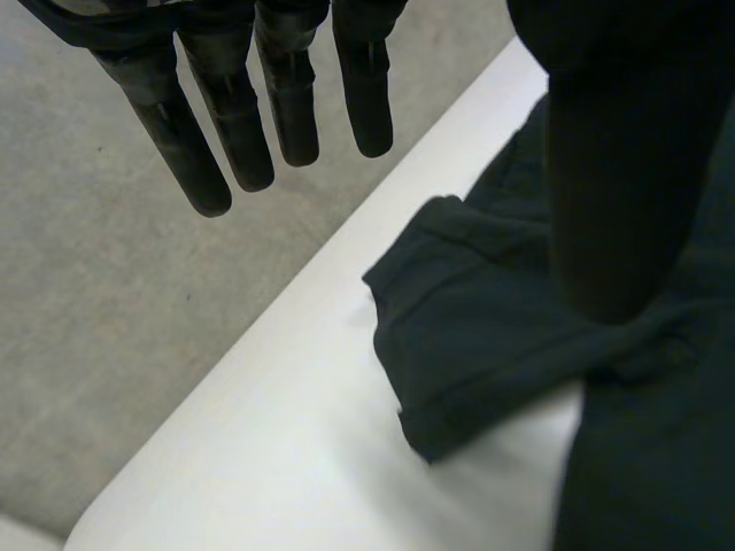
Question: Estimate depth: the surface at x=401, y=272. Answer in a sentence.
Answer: The surface at x=401, y=272 sits 43.2 centimeters from the camera.

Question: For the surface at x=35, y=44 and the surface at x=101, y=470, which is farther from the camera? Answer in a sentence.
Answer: Given the surface at x=35, y=44 and the surface at x=101, y=470, the farther one from the lens is the surface at x=101, y=470.

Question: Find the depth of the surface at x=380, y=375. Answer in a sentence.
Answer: The range from the camera to the surface at x=380, y=375 is 40.9 centimeters.

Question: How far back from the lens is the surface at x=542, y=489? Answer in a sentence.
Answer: The camera sees the surface at x=542, y=489 at a depth of 24.6 centimeters.

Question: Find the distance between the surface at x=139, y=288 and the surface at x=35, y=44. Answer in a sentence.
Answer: The distance from the surface at x=139, y=288 to the surface at x=35, y=44 is 32.0 centimeters.

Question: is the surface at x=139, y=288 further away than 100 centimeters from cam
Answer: No.

